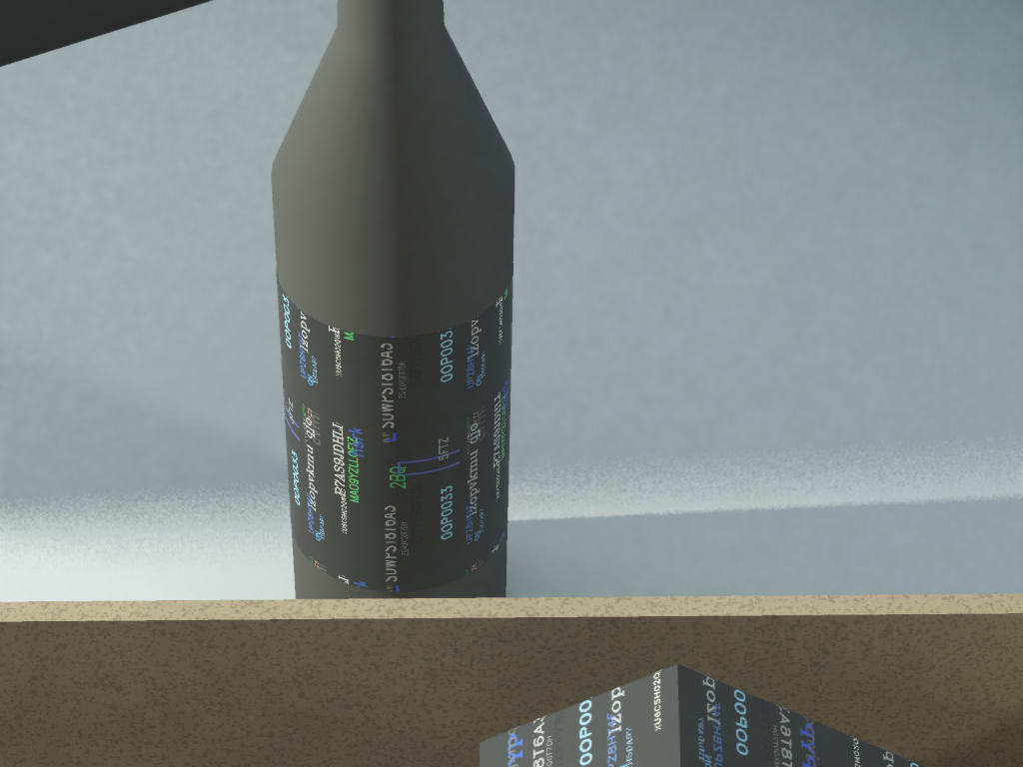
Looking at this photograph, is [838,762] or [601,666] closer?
[838,762]

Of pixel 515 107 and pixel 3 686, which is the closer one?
pixel 3 686

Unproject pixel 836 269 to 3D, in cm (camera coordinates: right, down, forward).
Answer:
(13.9, -4.9, 101.3)

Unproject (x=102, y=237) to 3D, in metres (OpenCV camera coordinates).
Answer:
(-0.177, -0.063, 1.022)

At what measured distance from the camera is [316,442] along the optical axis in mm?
770

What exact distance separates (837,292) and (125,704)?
0.46m

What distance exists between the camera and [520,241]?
3.362 feet

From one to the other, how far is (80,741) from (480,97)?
0.753 feet

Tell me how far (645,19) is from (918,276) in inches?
9.27

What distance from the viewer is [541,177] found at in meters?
1.06

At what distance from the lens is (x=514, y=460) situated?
2.996ft

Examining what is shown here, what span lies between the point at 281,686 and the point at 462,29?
1.955ft

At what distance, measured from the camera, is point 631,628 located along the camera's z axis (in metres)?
0.61

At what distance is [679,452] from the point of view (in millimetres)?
918

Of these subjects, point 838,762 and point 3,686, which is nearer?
point 838,762

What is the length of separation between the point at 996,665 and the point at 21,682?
257 mm

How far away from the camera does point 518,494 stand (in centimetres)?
89.8

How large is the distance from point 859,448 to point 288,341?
268 mm

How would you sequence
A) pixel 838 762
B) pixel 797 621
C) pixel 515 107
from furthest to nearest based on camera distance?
pixel 515 107 → pixel 797 621 → pixel 838 762

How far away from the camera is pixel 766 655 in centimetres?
62.0

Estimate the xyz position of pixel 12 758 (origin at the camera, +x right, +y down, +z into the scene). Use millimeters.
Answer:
(-135, 101, 637)

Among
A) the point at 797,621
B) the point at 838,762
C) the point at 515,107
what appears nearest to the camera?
the point at 838,762

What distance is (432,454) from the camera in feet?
2.50
